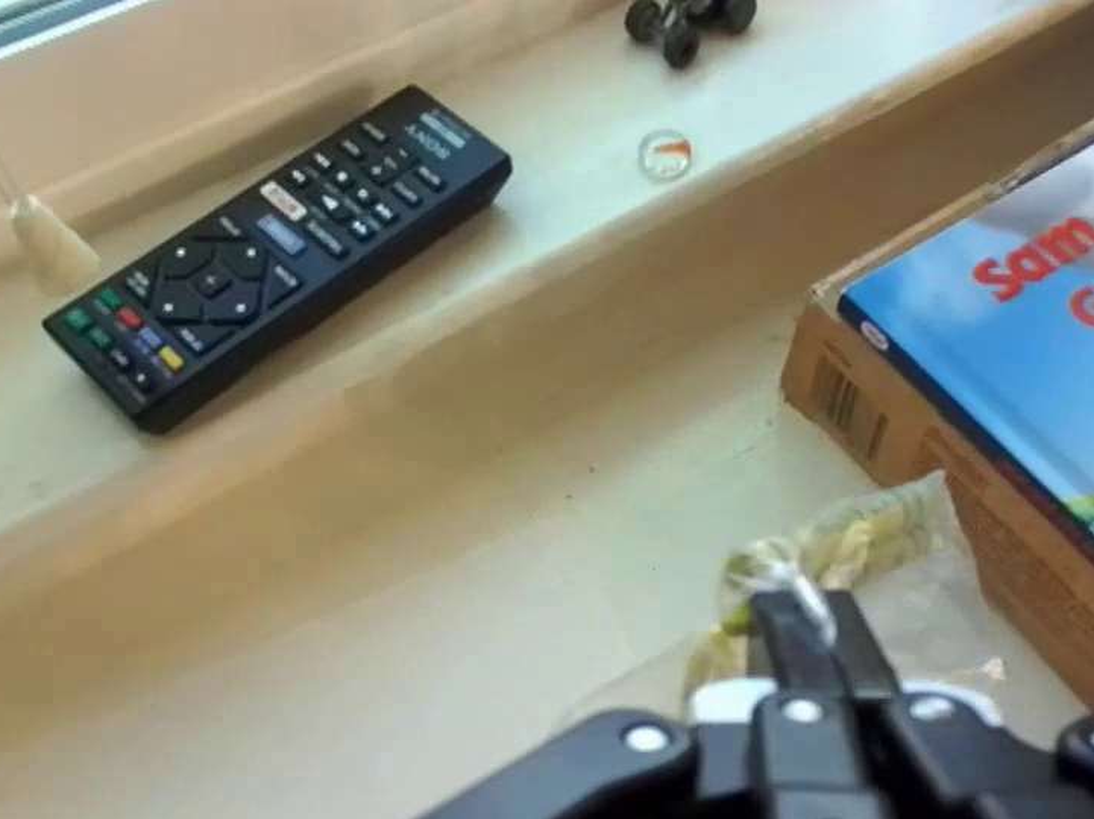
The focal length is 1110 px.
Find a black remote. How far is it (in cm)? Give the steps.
Pixel: (172, 328)
Edge pixels: (96, 381), (474, 129)
Apparent size = √((474 - 96)² + (381 - 129)²) = 454 px
Physical size ≈ 13.0 cm
Distance = focal length × physical size / apparent size = 1110 × 13.0 / 454 = 31.8 cm
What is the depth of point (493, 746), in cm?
33.4
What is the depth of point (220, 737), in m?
0.34
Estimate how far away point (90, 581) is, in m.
0.36
